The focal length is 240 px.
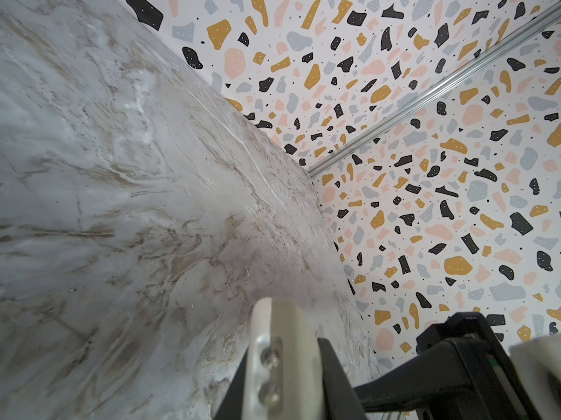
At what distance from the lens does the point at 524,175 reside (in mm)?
638

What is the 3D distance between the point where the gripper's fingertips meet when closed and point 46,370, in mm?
162

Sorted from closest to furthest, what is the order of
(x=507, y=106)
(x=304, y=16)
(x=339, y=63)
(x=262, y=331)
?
(x=262, y=331) < (x=304, y=16) < (x=339, y=63) < (x=507, y=106)

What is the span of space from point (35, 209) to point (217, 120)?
1.136 ft

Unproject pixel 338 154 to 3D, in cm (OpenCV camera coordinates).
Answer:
(22.2, -19.7, 90.6)

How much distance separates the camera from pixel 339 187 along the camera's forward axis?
2.956 ft

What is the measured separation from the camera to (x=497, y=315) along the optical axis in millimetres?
595

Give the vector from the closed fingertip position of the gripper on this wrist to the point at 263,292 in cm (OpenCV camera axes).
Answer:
(-2.7, 6.5, 26.6)

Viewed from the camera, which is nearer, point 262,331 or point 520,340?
point 262,331

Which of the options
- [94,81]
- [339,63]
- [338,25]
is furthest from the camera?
[339,63]

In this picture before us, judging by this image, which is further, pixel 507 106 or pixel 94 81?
pixel 507 106

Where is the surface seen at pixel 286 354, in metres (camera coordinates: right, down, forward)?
(0.002, 0.036, 0.061)

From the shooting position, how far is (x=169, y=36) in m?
0.48

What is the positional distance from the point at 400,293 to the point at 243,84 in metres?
0.72

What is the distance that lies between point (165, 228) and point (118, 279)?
7.3 cm

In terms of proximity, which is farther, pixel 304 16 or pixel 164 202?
pixel 304 16

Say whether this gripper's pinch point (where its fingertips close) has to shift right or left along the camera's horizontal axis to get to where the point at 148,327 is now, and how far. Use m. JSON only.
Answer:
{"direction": "left", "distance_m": 0.117}

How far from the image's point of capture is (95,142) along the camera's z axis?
245 millimetres

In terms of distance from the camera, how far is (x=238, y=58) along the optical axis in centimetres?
54.7

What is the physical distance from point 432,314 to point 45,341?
0.81 m

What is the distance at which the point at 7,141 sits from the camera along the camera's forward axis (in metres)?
0.19

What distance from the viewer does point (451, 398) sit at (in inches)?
4.89

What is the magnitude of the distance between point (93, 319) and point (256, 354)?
0.589ft

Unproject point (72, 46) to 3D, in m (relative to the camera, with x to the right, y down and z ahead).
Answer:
(-0.229, -0.169, 0.276)

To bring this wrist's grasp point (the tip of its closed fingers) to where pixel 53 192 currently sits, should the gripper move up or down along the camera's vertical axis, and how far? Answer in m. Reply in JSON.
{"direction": "up", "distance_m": 0.068}

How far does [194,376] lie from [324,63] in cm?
65.8

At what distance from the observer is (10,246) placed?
0.16 metres
